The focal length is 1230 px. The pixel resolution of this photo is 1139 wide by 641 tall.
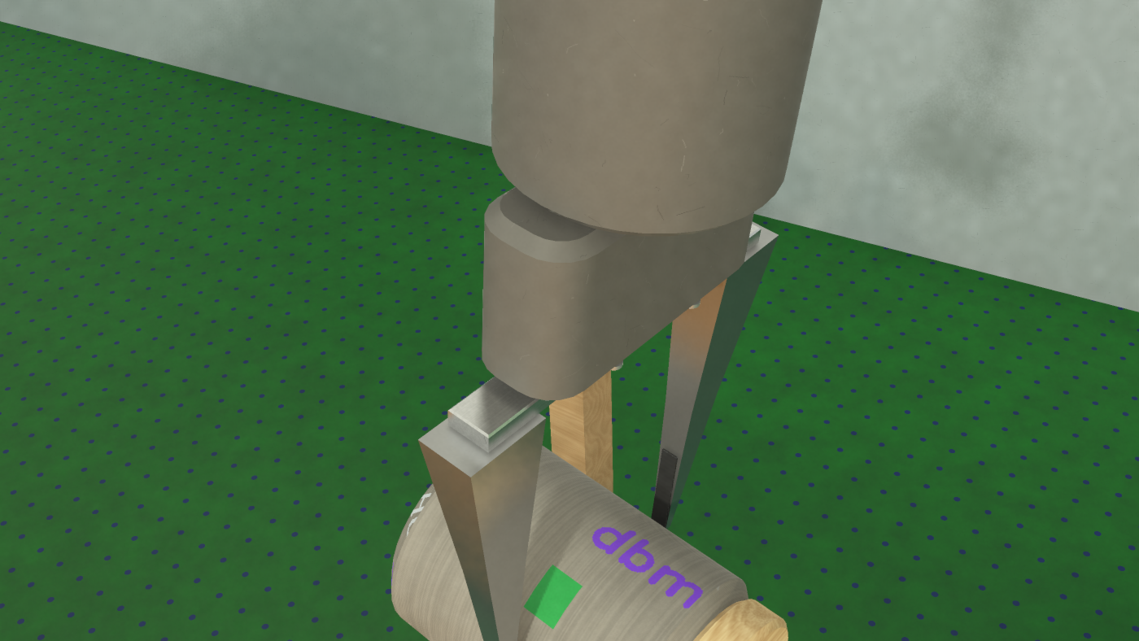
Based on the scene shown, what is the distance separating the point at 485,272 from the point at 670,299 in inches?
2.11

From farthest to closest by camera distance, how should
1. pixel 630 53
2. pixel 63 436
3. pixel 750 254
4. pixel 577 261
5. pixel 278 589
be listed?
pixel 63 436 → pixel 278 589 → pixel 750 254 → pixel 577 261 → pixel 630 53

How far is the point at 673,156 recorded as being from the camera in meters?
0.255

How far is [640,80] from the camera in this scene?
243mm

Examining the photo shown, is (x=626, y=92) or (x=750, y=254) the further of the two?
(x=750, y=254)

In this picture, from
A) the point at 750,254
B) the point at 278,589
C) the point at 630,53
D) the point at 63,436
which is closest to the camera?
the point at 630,53

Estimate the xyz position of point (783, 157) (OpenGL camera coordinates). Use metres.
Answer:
(0.048, 0.037, -0.276)

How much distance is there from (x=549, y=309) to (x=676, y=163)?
0.046 meters

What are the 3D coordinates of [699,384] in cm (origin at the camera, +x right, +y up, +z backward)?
(4.1, -2.0, -38.3)

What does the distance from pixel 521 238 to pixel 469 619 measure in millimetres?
169

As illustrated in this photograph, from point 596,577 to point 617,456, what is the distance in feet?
5.333

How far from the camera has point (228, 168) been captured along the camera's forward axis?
2.832 metres

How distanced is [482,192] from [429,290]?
38.5cm

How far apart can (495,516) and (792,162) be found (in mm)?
2247

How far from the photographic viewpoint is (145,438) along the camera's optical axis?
2077 millimetres

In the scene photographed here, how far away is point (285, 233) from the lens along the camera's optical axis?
259.2 cm

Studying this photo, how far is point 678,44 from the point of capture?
0.781 feet

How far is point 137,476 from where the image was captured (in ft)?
6.563

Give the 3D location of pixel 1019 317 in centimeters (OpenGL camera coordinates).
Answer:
(83.2, 0.5, -226.7)

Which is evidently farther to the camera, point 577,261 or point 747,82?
point 577,261

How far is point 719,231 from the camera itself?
317mm

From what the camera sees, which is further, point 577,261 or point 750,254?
point 750,254

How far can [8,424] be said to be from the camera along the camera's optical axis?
2118 millimetres
